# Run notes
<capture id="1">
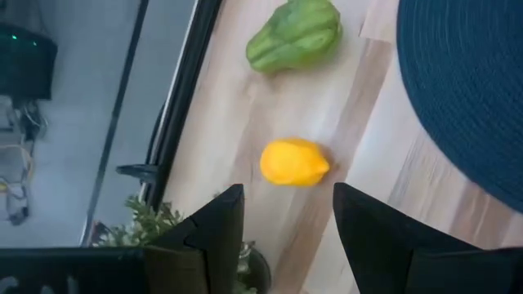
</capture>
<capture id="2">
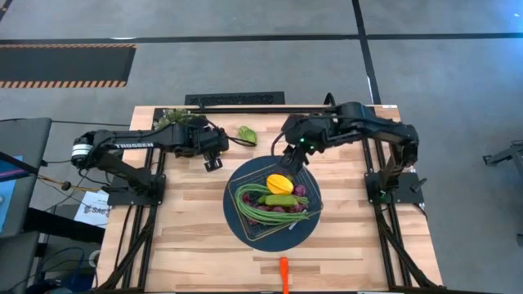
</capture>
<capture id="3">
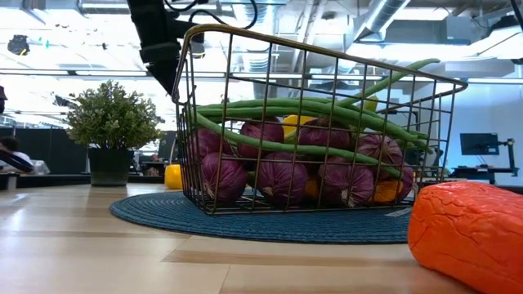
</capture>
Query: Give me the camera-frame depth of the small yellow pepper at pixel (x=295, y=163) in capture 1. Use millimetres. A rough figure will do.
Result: 251
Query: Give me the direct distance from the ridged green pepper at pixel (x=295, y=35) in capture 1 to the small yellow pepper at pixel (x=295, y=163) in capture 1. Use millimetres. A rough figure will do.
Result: 119
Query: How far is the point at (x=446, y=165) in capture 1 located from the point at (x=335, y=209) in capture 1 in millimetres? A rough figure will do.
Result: 185
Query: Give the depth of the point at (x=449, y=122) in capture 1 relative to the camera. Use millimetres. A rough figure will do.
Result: 231
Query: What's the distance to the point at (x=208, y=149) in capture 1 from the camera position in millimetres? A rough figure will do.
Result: 352
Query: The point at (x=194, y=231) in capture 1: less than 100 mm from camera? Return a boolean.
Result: true
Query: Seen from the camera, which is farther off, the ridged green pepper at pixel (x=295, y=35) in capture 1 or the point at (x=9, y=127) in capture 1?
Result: point at (x=9, y=127) in capture 1
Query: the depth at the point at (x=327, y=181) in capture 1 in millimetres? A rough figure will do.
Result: 280
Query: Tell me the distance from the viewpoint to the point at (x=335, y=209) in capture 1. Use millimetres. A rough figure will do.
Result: 104
